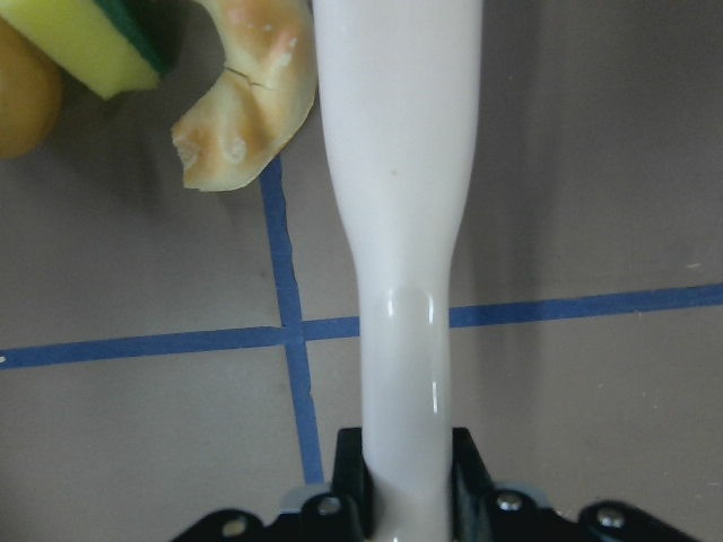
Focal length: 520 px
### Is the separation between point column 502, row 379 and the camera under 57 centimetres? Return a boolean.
True

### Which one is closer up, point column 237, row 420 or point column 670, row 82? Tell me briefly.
Pretty sure it's point column 670, row 82.

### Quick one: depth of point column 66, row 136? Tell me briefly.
Maybe 21.6 centimetres.

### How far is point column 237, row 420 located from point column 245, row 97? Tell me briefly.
~15.1 centimetres

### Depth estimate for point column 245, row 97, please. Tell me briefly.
The depth is 19.0 centimetres.

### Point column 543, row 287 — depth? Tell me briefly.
About 23.1 centimetres.

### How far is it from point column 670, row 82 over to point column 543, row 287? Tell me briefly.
About 9.5 centimetres, straight-line.

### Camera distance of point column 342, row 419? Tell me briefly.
About 25.3 centimetres from the camera.

